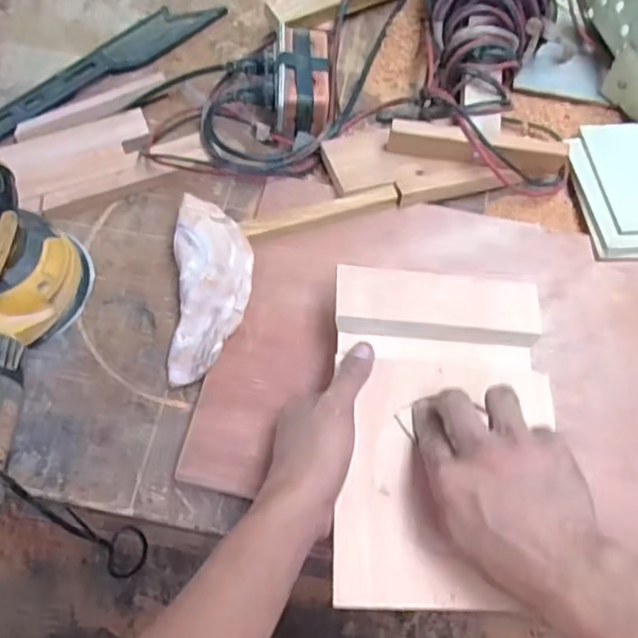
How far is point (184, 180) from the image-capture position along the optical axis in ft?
2.004

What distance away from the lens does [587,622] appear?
32.4cm

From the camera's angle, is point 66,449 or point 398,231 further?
point 398,231

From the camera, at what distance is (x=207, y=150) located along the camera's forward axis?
0.620 m

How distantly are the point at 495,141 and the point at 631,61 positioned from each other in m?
0.177

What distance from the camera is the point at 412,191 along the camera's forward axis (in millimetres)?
591

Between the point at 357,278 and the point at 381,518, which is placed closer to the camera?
the point at 381,518

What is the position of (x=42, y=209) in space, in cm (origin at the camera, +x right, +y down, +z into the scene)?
(-26.2, -10.3, 58.7)

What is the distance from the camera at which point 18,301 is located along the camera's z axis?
1.650ft

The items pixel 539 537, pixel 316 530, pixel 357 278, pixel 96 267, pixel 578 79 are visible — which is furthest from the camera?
pixel 578 79

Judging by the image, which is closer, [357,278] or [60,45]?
[357,278]

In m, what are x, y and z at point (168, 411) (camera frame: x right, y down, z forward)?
(-0.129, 0.079, 0.528)

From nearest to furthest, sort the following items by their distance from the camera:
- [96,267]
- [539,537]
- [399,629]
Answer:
[539,537] → [96,267] → [399,629]

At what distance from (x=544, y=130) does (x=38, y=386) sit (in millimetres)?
557

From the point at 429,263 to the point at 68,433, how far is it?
35.1cm

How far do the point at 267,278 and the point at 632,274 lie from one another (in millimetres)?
331

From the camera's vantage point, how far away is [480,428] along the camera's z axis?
15.51 inches

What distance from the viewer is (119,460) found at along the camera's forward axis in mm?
511

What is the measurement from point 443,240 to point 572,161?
16.0 cm

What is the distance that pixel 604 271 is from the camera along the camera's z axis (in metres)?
0.565

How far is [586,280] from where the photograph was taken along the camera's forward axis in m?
0.564

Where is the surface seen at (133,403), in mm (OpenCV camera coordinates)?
(-158, 72, 529)
